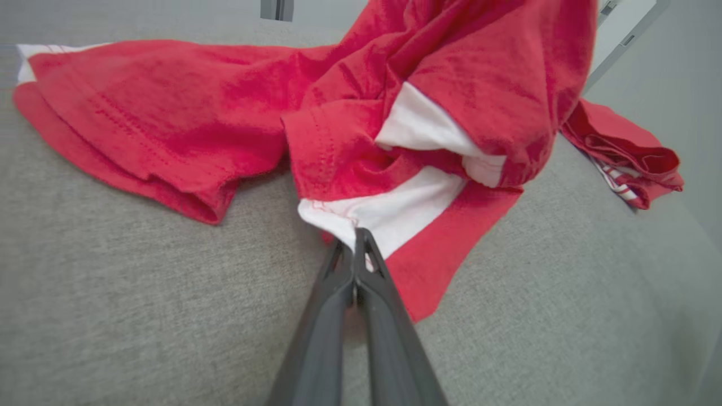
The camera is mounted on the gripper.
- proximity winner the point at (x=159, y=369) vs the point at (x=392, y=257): The point at (x=159, y=369)
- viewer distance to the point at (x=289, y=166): 14.9 cm
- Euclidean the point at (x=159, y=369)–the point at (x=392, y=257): 9.1 cm
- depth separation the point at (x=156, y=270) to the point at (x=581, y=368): 4.3 cm
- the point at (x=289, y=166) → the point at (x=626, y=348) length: 23.3 cm
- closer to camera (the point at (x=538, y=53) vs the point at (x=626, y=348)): The point at (x=538, y=53)
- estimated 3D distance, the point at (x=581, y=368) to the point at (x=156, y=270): 21.0 cm
